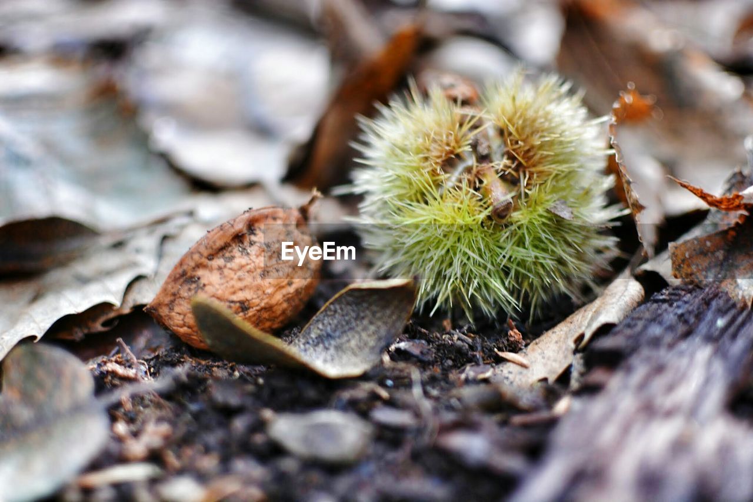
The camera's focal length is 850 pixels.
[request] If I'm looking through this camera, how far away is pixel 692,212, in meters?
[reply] 0.200
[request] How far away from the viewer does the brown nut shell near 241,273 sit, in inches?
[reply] 7.0
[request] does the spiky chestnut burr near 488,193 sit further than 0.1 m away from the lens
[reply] Yes.
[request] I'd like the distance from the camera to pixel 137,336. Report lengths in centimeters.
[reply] 18.6
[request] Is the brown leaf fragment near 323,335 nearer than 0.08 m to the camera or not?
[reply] No.
